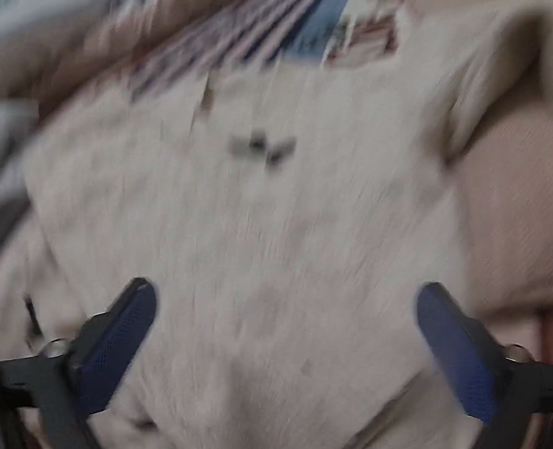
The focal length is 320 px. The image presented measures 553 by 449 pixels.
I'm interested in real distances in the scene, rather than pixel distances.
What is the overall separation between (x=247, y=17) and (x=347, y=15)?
34.9cm

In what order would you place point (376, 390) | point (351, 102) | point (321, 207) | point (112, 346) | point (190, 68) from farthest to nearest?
point (190, 68) > point (351, 102) > point (321, 207) > point (376, 390) > point (112, 346)

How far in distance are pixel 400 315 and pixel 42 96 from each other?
2.900 feet

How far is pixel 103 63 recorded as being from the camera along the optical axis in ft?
2.25

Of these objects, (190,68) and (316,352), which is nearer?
(316,352)

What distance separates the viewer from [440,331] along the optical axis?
0.09 m

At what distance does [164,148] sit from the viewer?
315 mm

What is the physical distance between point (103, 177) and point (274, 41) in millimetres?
452

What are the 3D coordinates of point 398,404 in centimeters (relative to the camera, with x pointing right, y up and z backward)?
(5.5, -8.6, -12.6)

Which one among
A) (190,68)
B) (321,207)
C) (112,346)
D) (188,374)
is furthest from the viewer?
(190,68)

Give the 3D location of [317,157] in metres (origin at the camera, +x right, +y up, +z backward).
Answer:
(0.035, 0.056, -0.265)

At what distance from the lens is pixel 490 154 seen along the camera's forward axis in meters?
0.16

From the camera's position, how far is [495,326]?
0.12 metres

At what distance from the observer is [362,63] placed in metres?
0.40

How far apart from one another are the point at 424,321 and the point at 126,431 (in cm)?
17.4

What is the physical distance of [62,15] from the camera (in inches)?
23.30

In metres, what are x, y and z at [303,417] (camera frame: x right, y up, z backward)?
(0.012, -0.095, -0.137)

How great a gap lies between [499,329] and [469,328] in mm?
78

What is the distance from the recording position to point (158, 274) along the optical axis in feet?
0.72

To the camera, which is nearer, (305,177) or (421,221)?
(421,221)

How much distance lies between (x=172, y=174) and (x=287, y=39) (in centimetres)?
43.3

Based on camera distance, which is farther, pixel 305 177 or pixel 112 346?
pixel 305 177

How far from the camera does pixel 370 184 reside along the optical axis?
0.23 m
